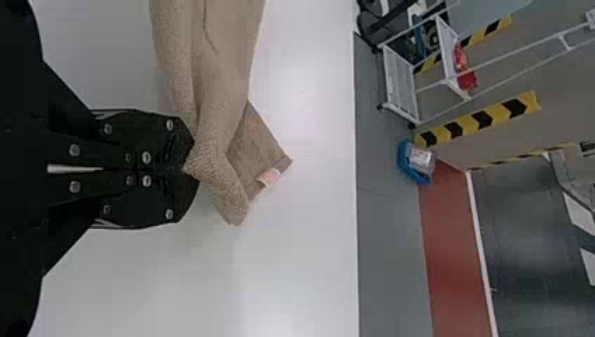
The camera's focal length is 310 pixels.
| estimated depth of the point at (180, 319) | 30.2 cm |
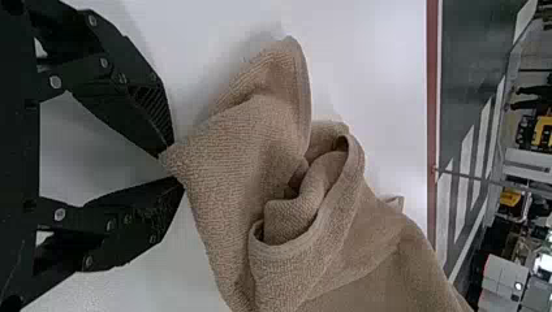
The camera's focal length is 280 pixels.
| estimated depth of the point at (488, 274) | 711.1 cm |
